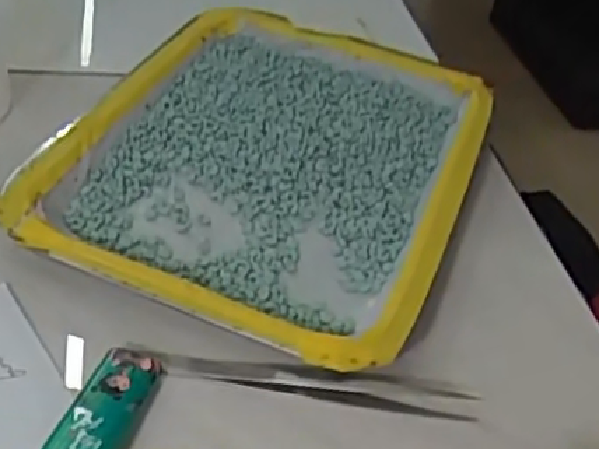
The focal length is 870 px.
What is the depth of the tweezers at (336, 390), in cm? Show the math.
Opposite edges: (157, 358), (478, 401)
Actual span parallel to the image plane ~ 12.6 cm
Span in pixels = sqrt((478 - 157)**2 + (401 - 358)**2) = 324 px
Depth = focal length * actual span / span in pixels = 870 * 12.6 / 324 = 33.8 cm
